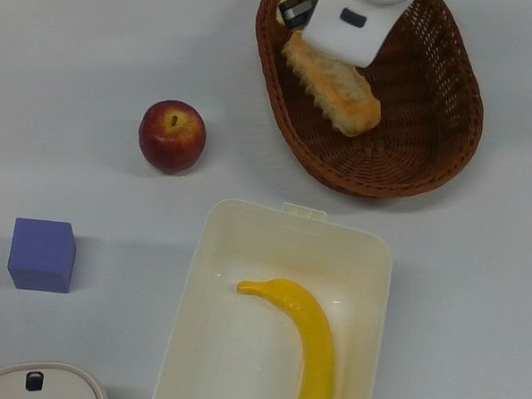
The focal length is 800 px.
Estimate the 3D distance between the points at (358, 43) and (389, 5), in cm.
3.8
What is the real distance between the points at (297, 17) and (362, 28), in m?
0.13
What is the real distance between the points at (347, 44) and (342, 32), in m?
0.01
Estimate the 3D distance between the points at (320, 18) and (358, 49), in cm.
4.1
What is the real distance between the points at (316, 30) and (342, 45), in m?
0.03
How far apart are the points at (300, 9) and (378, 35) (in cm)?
13.0
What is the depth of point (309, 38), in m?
0.67
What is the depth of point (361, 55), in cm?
66.6
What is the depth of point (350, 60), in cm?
67.1
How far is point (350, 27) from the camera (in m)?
0.66
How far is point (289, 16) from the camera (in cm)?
77.5
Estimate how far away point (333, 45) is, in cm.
66.5
